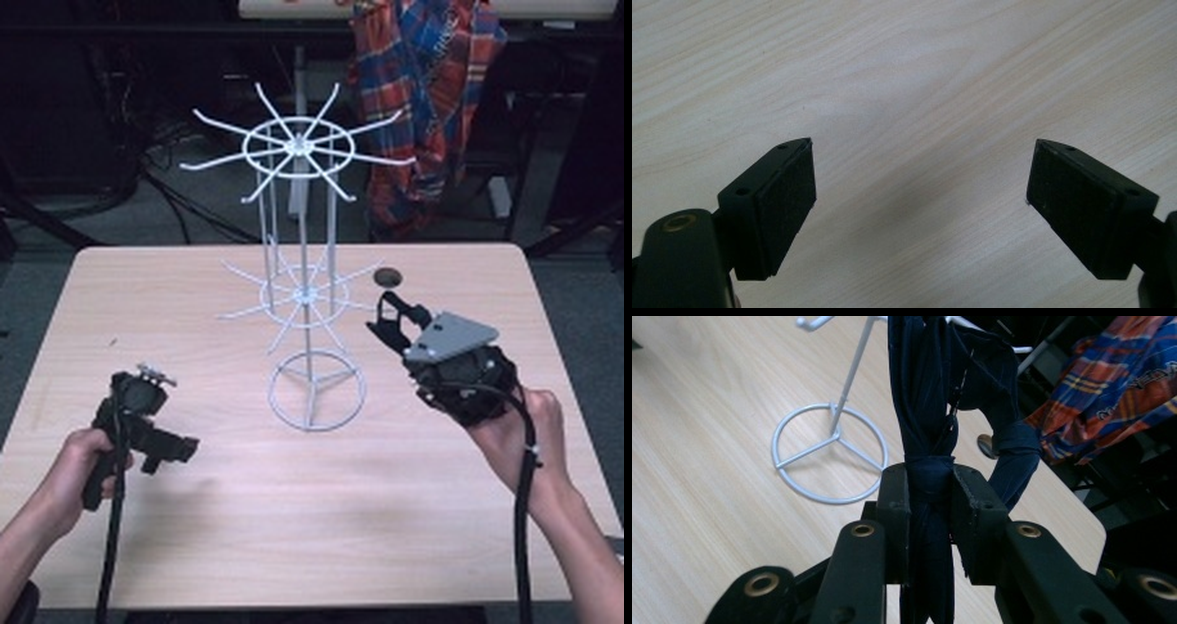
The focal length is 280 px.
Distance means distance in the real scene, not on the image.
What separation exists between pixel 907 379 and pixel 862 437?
0.270m

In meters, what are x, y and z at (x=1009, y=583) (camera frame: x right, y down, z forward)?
(0.027, 0.029, 0.070)

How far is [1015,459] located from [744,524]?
25.1 centimetres

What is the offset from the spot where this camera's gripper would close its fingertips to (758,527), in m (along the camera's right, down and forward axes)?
(-0.146, 0.045, 0.150)

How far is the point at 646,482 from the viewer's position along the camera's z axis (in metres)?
0.243

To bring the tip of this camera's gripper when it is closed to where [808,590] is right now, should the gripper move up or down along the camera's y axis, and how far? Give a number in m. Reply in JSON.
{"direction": "down", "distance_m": 0.020}

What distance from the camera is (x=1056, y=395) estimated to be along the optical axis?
34.51 inches

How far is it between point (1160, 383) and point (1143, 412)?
0.080 m

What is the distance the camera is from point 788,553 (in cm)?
26.2

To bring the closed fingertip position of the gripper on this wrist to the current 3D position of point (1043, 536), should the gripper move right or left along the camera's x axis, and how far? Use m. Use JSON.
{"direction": "right", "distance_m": 0.025}

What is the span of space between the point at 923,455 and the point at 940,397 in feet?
0.068

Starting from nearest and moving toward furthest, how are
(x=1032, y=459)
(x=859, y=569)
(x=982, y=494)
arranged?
(x=859, y=569)
(x=982, y=494)
(x=1032, y=459)

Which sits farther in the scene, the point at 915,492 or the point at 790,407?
the point at 790,407

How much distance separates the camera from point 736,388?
0.319 m

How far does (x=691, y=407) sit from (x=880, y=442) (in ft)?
0.682

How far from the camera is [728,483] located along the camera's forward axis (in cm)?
26.9

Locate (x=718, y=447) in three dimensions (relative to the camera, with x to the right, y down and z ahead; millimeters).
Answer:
(-187, -24, 281)

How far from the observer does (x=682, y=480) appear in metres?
0.255

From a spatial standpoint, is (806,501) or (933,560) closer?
(933,560)

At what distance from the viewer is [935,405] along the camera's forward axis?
0.095 meters

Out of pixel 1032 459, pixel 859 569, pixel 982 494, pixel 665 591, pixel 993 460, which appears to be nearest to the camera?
pixel 859 569

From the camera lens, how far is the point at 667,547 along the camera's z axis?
0.227 m

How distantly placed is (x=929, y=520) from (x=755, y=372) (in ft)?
1.112

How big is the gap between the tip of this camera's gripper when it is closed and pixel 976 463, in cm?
33.2

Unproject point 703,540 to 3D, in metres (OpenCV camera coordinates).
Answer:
(-0.173, 0.061, 0.239)

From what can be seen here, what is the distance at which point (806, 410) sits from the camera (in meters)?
0.342

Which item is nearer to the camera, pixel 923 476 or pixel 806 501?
pixel 923 476
